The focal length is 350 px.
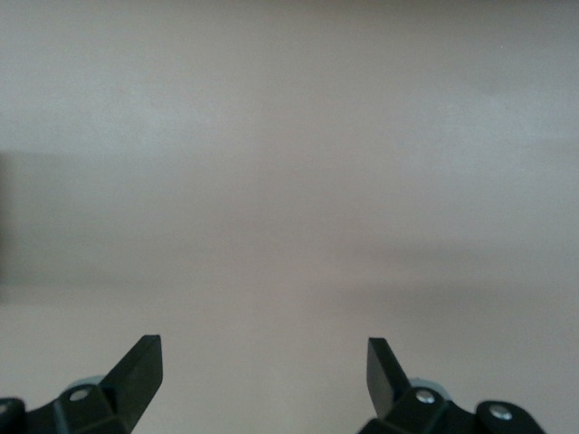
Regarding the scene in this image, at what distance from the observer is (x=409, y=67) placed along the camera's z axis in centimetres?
53.4

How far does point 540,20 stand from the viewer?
527 millimetres

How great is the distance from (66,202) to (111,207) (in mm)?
73

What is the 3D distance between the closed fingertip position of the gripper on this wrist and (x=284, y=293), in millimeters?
421

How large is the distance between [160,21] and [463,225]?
1.871ft

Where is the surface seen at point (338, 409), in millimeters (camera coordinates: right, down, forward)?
(82, 333, 607)

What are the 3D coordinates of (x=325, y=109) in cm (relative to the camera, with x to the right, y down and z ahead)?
(5.2, -16.8, 54.2)

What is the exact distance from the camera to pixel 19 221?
1.839 ft

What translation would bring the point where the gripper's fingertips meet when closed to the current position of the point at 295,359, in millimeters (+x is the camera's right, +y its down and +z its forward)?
(17, 181, 431)

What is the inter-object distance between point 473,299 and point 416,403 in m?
0.558

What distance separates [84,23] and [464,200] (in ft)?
2.127

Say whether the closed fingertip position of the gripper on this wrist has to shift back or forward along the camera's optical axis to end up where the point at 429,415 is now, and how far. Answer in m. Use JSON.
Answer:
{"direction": "back", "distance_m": 0.067}

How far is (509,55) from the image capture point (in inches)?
20.99

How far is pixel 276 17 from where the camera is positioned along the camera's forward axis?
1.718ft

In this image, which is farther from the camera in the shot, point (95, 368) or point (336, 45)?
point (95, 368)

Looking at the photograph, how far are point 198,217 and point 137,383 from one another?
1.479 feet

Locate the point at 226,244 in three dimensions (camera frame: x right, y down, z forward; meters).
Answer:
(-0.106, 0.042, 0.568)

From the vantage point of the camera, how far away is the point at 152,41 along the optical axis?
0.526 meters

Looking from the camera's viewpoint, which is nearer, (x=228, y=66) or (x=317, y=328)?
(x=228, y=66)

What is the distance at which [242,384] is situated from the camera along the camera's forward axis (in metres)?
0.600

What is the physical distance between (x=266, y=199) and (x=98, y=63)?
33.0cm

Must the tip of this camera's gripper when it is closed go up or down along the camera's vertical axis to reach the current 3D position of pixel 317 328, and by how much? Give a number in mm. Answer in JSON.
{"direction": "down", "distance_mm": 126}

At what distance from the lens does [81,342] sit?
1.929 feet

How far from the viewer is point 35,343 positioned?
23.13 inches

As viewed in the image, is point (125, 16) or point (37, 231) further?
point (37, 231)
